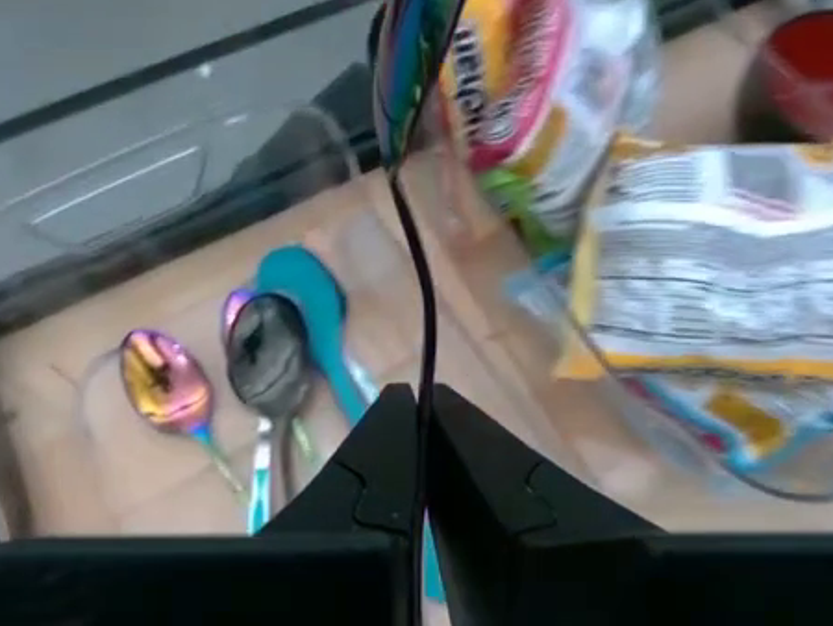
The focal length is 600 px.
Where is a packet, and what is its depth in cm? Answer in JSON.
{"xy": [754, 247], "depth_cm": 22.1}
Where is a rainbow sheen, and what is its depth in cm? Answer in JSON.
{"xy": [167, 386], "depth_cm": 27.8}
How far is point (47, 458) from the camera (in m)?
0.27
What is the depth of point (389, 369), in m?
0.30
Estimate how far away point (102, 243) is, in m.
0.30
